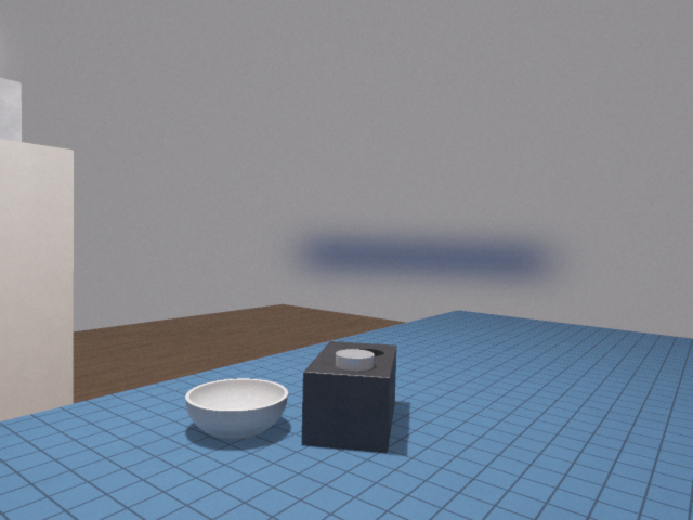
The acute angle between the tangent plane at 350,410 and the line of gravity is 0 deg.
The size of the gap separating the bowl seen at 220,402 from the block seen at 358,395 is 0.022 m.
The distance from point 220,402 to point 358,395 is 0.165 m.
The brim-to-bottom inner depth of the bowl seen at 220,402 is 0.027 m.
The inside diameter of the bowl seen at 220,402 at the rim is 0.092 m.
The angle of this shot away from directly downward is 87 deg.
